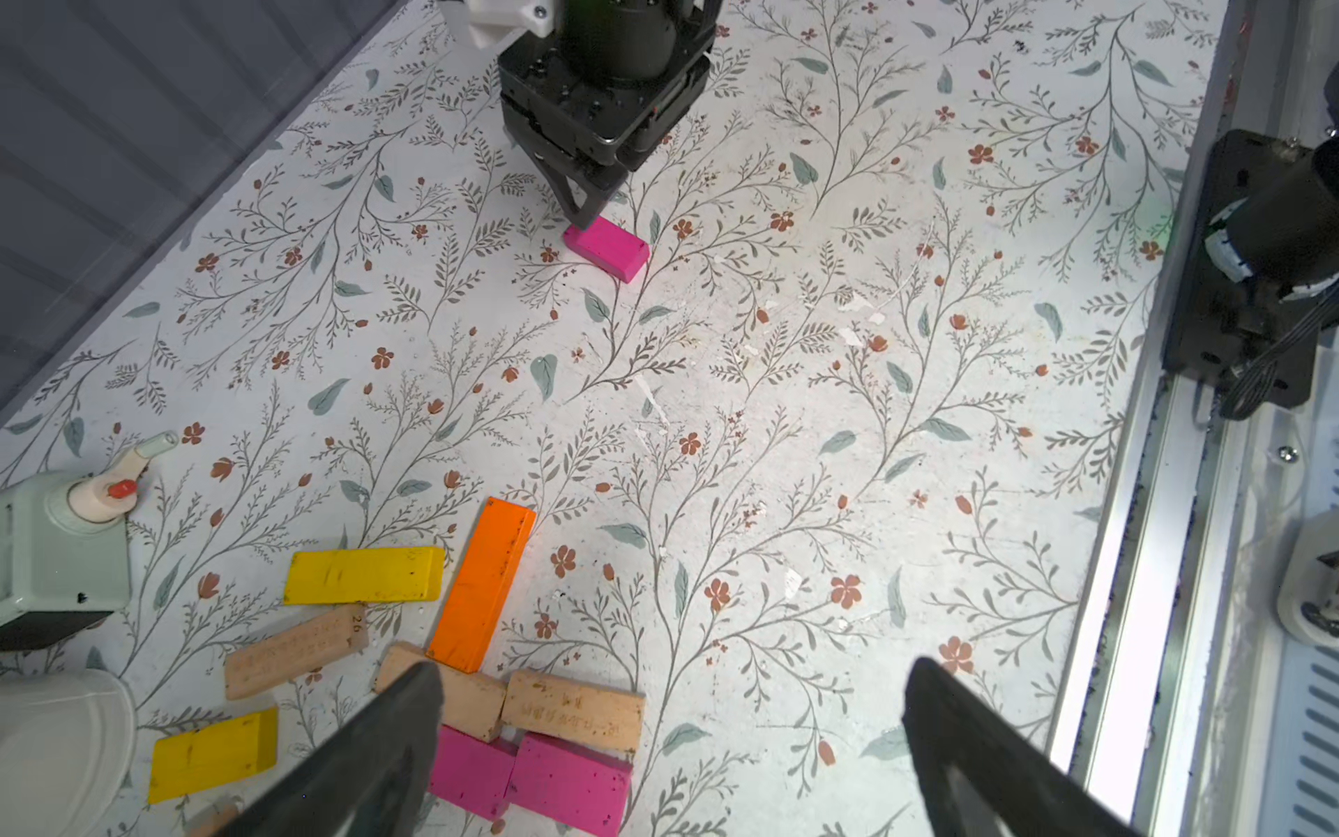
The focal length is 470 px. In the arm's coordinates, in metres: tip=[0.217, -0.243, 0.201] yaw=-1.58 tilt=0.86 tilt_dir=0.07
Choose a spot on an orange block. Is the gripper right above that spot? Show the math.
Orange block: at (481, 588)
Where the gripper would land: (700, 641)
Error right in the picture: about -0.125 m
Error up in the picture: about 0.026 m
Picture right, in the arm's axes = (cos(yaw), sin(yaw)) = (cos(-1.58), sin(-1.58)) = (-0.009, -1.000)
Picture up, in the arm's axes = (-sin(yaw), cos(yaw)) = (1.000, -0.009)
Move = error right * picture right + error up * picture up = -0.125 * (-0.009, -1.000) + 0.026 * (1.000, -0.009) = (0.027, 0.125) m
New position = tip + move = (0.217, -0.243) + (0.027, 0.125) = (0.244, -0.118) m
Length of the move = sqrt(0.027^2 + 0.125^2) = 0.128 m
Lined up (within 0.02 m)? 0.128 >= 0.02, so no
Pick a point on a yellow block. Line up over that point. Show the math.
Yellow block: at (230, 751)
Where the gripper would land: (700, 641)
Error right in the picture: about -0.258 m
Error up in the picture: about -0.052 m
Picture right, in the arm's axes = (cos(yaw), sin(yaw)) = (cos(-1.58), sin(-1.58)) = (-0.009, -1.000)
Picture up, in the arm's axes = (-sin(yaw), cos(yaw)) = (1.000, -0.009)
Move = error right * picture right + error up * picture up = -0.258 * (-0.009, -1.000) + (-0.052) * (1.000, -0.009) = (-0.050, 0.258) m
New position = tip + move = (0.217, -0.243) + (-0.050, 0.258) = (0.167, 0.015) m
Length of the move = sqrt((-0.050)^2 + 0.258^2) = 0.263 m
Lined up to begin with (within 0.02 m)? 0.263 >= 0.02, so no
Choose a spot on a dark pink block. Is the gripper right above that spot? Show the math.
Dark pink block: at (569, 782)
Where the gripper would land: (700, 641)
Error right in the picture: about -0.067 m
Error up in the picture: about -0.062 m
Picture right, in the arm's axes = (cos(yaw), sin(yaw)) = (cos(-1.58), sin(-1.58)) = (-0.009, -1.000)
Picture up, in the arm's axes = (-sin(yaw), cos(yaw)) = (1.000, -0.009)
Move = error right * picture right + error up * picture up = -0.067 * (-0.009, -1.000) + (-0.062) * (1.000, -0.009) = (-0.061, 0.068) m
New position = tip + move = (0.217, -0.243) + (-0.061, 0.068) = (0.156, -0.175) m
Length of the move = sqrt((-0.061)^2 + 0.068^2) = 0.091 m
Lined up (within 0.02 m)? 0.091 >= 0.02, so no
